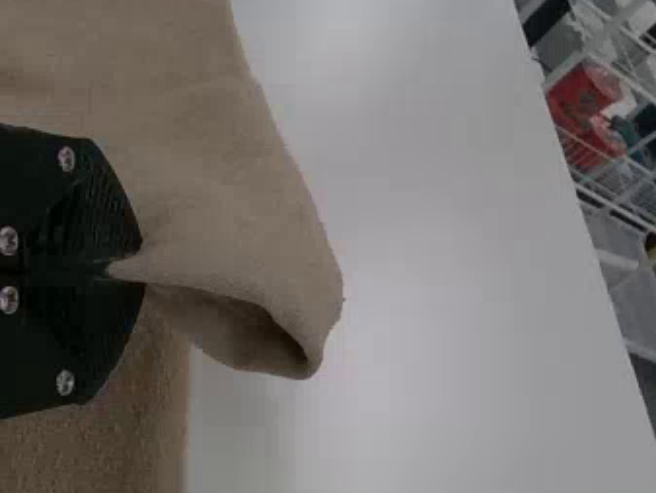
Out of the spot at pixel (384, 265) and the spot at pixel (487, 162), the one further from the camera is the spot at pixel (487, 162).
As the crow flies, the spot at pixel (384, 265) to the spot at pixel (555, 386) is 14.8 centimetres.
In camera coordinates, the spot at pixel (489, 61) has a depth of 76.0 centimetres.
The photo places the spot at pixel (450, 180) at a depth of 59.0 centimetres.
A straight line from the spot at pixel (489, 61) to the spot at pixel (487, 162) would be 16.8 centimetres long.
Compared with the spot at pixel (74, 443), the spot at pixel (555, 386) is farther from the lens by 22.4 centimetres.
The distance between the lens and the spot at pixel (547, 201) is 65.8 centimetres.
